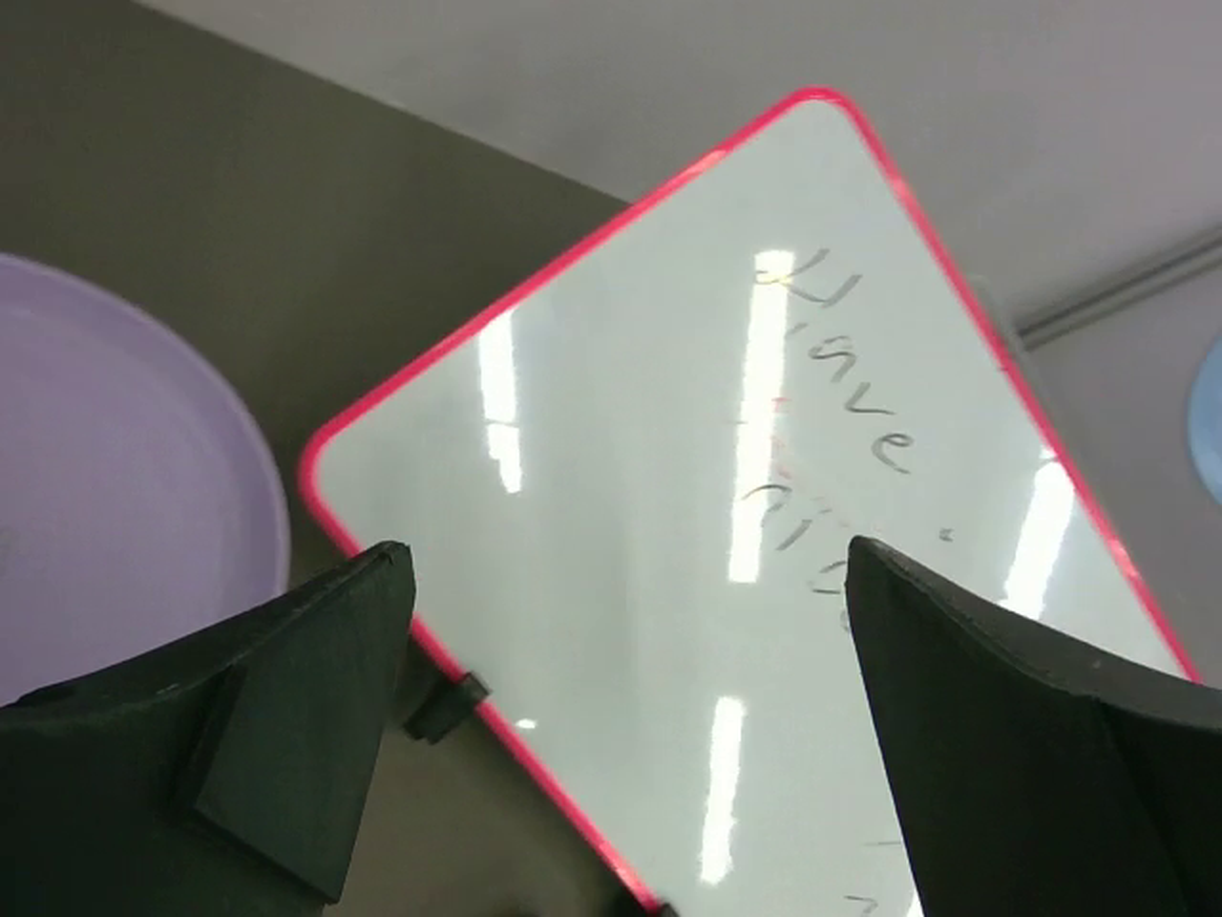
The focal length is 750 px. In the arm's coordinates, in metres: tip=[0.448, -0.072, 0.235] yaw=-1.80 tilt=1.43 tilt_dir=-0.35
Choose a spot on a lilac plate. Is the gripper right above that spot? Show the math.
Lilac plate: pixel (142, 497)
Where the gripper would land: (300, 715)
Offset right in the picture ≈ -0.078 m
Offset up in the picture ≈ 0.062 m
Picture right, in the arm's axes = (cos(yaw), sin(yaw)) = (cos(-1.80), sin(-1.80)) = (-0.227, -0.974)
Picture up, in the arm's axes = (-sin(yaw), cos(yaw)) = (0.974, -0.227)
Move = offset right × picture right + offset up × picture up = -0.078 × (-0.227, -0.974) + 0.062 × (0.974, -0.227) = (0.078, 0.062) m
Target = tip + move = (0.448, -0.072) + (0.078, 0.062) = (0.526, -0.010) m
Distance to move = √(0.078² + 0.062²) = 0.100 m
Lined up (within 0.02 m)? 0.100 ≥ 0.02, so no
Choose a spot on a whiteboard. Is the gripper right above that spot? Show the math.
Whiteboard: pixel (631, 472)
Where the gripper would land: (300, 715)
Offset right in the picture ≈ 0.091 m
Offset up in the picture ≈ 0.099 m
Picture right, in the arm's axes = (cos(yaw), sin(yaw)) = (cos(-1.80), sin(-1.80)) = (-0.227, -0.974)
Picture up, in the arm's axes = (-sin(yaw), cos(yaw)) = (0.974, -0.227)
Move = offset right × picture right + offset up × picture up = 0.091 × (-0.227, -0.974) + 0.099 × (0.974, -0.227) = (0.076, -0.111) m
Target = tip + move = (0.448, -0.072) + (0.076, -0.111) = (0.524, -0.183) m
Distance to move = √(0.076² + (-0.111)²) = 0.135 m
Lined up (within 0.02 m)? 0.135 ≥ 0.02, so no
